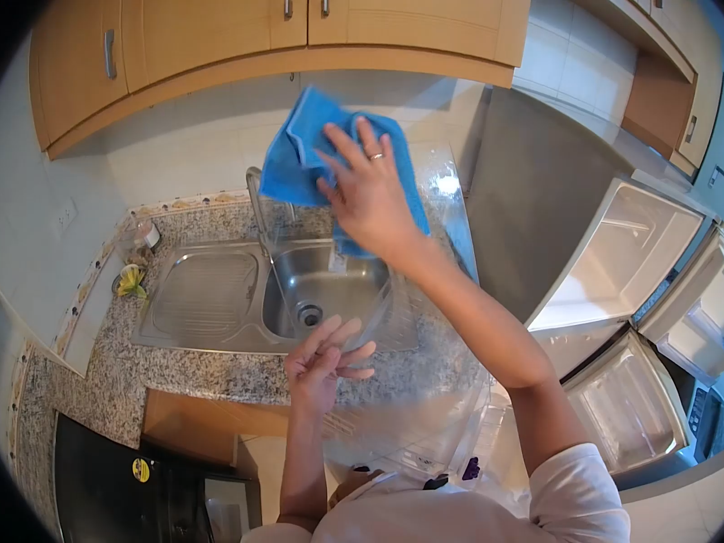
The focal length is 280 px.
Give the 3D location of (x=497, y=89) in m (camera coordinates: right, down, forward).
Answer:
(0.358, -0.494, 0.564)

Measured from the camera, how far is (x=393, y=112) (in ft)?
2.342

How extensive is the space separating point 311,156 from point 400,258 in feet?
0.430

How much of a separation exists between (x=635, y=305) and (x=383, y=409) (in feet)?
2.823

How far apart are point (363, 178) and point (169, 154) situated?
32.58 inches

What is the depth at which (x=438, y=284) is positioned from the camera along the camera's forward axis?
0.262m

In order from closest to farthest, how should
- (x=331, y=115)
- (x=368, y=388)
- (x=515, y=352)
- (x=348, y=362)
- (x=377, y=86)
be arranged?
1. (x=515, y=352)
2. (x=331, y=115)
3. (x=348, y=362)
4. (x=368, y=388)
5. (x=377, y=86)

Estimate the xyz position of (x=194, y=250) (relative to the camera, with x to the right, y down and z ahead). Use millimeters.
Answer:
(-611, -71, 874)

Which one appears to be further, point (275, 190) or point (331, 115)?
point (331, 115)

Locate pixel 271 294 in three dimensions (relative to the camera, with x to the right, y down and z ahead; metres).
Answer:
(-0.283, 0.073, 0.839)

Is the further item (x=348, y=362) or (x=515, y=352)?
(x=348, y=362)

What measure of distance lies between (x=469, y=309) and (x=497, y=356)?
0.201 feet

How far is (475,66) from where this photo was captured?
36.7 centimetres

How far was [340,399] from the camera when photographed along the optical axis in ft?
1.846

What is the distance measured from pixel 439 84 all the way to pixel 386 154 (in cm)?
55.8

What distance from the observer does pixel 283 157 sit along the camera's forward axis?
0.265 meters

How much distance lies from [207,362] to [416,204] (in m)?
0.625

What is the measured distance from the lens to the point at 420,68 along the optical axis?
0.395 metres

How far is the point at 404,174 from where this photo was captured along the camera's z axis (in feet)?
0.994

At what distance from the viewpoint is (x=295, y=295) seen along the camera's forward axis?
90.4cm

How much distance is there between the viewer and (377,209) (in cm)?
26.1

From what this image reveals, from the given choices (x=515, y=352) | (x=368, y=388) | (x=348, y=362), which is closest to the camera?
(x=515, y=352)
